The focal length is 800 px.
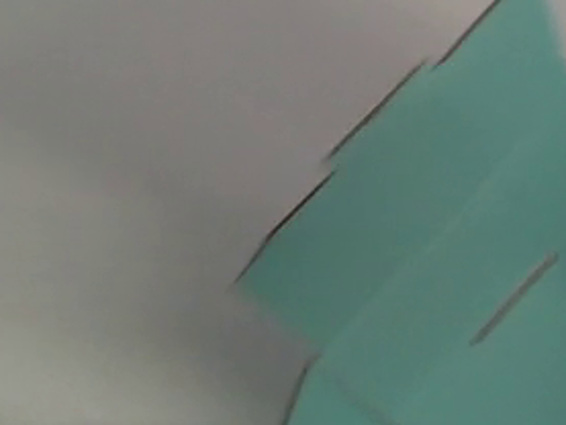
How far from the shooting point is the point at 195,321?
271mm

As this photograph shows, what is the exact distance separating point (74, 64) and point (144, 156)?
3.8cm

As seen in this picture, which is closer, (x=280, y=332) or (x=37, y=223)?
(x=37, y=223)

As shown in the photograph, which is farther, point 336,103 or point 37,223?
point 336,103

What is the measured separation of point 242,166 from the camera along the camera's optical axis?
298 mm

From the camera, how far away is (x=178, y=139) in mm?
286

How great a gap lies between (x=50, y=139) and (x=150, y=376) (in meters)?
0.081

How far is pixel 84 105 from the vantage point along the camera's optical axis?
269 mm

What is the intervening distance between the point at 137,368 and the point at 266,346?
0.048 m

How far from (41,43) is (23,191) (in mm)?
51

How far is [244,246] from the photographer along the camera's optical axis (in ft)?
0.950

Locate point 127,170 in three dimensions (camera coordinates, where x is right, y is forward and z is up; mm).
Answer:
(-51, 272, 14)

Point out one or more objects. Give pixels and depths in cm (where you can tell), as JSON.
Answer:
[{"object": "paper box", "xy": [507, 379]}, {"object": "white table", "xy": [17, 113], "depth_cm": 25.6}]

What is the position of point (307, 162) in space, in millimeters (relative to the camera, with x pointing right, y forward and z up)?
(10, 315, 20)

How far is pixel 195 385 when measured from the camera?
0.265m

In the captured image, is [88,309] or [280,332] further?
[280,332]

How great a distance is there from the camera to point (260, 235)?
29.4cm

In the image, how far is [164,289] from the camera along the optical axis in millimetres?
268
